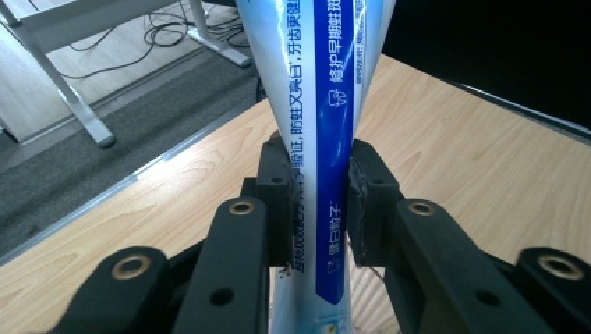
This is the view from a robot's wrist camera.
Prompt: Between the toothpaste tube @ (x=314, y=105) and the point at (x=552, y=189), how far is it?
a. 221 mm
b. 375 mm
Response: b.

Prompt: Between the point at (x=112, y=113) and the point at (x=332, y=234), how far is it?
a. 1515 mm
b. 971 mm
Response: a.

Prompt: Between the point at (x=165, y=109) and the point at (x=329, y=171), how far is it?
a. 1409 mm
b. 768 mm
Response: a.

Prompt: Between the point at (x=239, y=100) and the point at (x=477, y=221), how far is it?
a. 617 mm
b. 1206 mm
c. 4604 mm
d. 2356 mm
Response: b.

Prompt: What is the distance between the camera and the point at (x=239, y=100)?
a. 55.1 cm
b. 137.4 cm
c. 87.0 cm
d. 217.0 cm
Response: b.

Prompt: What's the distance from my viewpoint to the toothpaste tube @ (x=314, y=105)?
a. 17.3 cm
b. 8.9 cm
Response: b.

